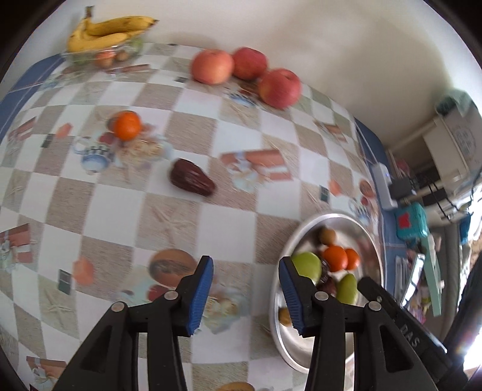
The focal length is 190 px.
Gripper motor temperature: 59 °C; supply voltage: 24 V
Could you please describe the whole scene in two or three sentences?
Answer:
A table covered with a patterned, patchwork-style cloth holds several pieces of fruit, including three reddish round ones near the far edge, an orange one and a dark oval one. A clear bowl with bananas sits at the top left, and a white container of mixed fruit is on the right. Two black gripper fingers reach in from the bottom of the view.
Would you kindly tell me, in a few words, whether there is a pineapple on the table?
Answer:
No, there isn't.
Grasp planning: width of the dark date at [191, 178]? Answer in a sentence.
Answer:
From the image, the width of the dark date at [191, 178] is estimated at 28 mm.
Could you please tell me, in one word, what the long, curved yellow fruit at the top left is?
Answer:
Bananas
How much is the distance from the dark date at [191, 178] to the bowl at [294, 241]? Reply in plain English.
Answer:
Straight-line distance, the dark date at [191, 178] to the bowl at [294, 241]: 127 mm.
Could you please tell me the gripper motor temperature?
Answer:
The gripper motor temperature is 59 °C.
